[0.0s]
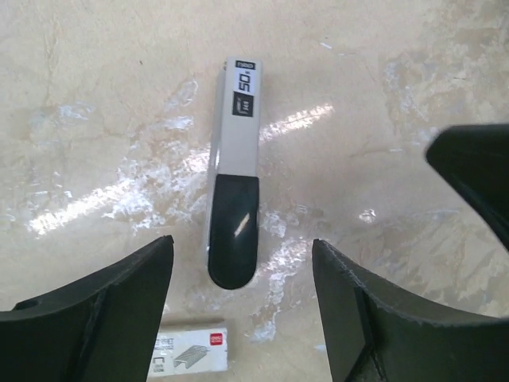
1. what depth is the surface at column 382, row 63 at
about 24.7 centimeters
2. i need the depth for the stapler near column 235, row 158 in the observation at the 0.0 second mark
about 18.1 centimeters
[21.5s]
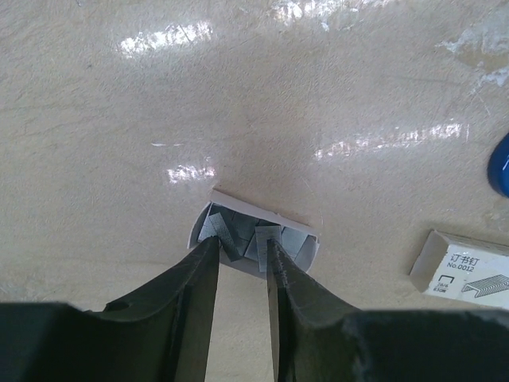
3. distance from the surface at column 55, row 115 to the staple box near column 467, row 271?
about 20.9 centimeters
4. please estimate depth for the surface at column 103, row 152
about 15.0 centimeters
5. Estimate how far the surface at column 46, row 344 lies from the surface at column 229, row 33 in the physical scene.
about 12.6 centimeters
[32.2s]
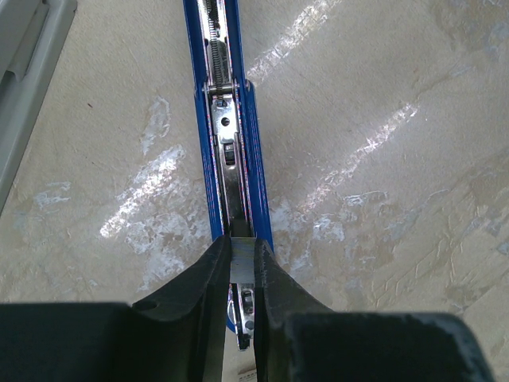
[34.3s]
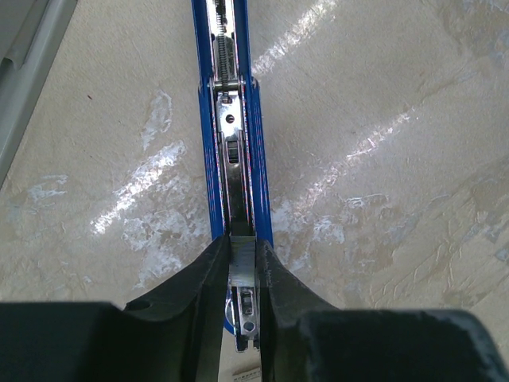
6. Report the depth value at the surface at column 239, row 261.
about 15.0 centimeters
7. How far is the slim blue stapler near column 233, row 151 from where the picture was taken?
about 14.6 centimeters
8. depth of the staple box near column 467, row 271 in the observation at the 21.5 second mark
about 14.8 centimeters
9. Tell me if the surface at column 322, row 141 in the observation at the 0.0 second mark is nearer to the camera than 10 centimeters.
nope
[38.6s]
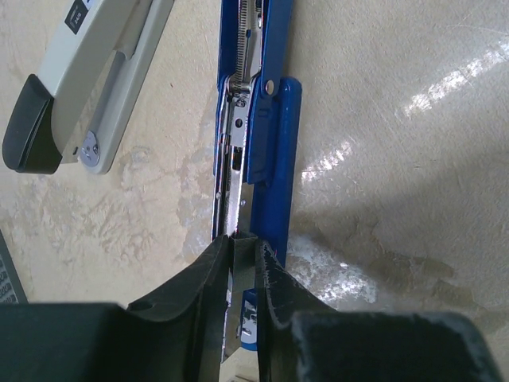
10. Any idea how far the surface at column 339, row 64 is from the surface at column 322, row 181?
about 5.2 centimeters
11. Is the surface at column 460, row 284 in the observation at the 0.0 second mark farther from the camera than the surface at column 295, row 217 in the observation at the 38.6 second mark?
yep
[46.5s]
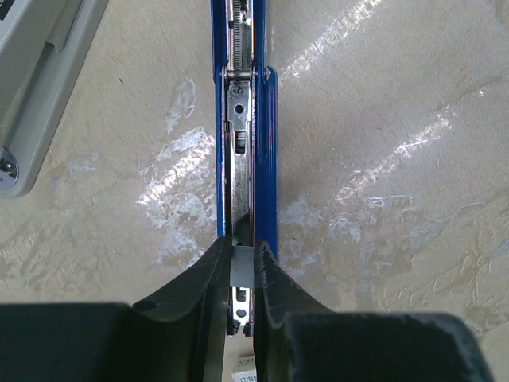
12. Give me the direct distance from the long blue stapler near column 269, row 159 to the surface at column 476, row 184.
about 11.2 centimeters
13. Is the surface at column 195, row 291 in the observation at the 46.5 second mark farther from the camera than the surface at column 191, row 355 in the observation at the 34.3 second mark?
yep
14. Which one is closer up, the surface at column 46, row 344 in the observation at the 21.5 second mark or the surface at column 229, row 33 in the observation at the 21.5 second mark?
the surface at column 46, row 344 in the observation at the 21.5 second mark
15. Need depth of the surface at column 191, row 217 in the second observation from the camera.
about 16.2 centimeters
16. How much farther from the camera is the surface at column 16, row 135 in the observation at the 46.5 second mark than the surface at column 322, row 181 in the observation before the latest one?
3.3 centimeters
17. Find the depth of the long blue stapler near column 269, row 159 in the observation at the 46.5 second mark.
about 16.7 centimeters
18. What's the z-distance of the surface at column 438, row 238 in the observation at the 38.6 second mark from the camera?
about 12.4 centimeters
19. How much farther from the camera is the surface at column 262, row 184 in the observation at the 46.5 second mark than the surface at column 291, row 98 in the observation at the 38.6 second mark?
3.0 centimeters
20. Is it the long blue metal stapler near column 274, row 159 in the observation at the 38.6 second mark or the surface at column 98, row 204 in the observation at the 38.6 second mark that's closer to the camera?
the long blue metal stapler near column 274, row 159 in the observation at the 38.6 second mark
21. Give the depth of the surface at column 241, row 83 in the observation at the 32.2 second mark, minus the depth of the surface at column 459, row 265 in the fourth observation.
-4.7 centimeters
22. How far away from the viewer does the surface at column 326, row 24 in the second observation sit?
about 12.4 centimeters
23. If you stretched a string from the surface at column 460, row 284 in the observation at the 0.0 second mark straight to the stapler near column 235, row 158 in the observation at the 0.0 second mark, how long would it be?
about 22.1 centimeters
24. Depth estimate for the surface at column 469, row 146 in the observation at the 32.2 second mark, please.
about 17.9 centimeters
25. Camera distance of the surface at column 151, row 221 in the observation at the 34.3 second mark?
about 18.1 centimeters
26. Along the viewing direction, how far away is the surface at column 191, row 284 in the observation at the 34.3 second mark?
about 8.8 centimeters
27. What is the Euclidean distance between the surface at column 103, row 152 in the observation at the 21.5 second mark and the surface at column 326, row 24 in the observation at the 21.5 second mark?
about 11.7 centimeters
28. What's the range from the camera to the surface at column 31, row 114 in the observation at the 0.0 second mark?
about 21.2 centimeters
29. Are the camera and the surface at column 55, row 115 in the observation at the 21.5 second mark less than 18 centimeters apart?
yep
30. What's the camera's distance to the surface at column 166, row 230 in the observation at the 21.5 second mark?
about 16.6 centimeters
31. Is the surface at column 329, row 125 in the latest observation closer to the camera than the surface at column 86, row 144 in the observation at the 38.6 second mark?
yep
